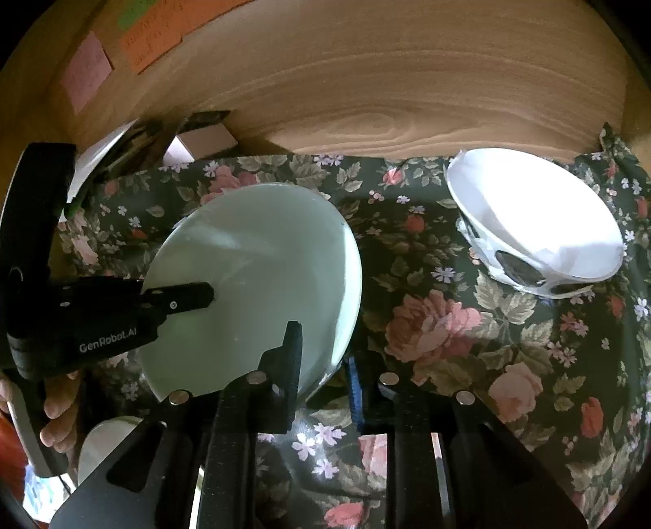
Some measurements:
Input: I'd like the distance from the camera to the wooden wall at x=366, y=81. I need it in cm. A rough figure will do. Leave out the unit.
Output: 17
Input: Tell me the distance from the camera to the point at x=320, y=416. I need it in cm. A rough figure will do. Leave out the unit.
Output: 12
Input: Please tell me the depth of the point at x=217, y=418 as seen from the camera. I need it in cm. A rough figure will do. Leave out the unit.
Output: 6
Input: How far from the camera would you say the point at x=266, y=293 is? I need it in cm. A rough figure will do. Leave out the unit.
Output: 17
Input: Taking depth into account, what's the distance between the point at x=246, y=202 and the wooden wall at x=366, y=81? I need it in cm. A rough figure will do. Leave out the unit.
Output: 14
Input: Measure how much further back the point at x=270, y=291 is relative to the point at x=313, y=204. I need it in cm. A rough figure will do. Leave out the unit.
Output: 4
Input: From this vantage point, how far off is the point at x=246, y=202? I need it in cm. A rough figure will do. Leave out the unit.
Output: 16
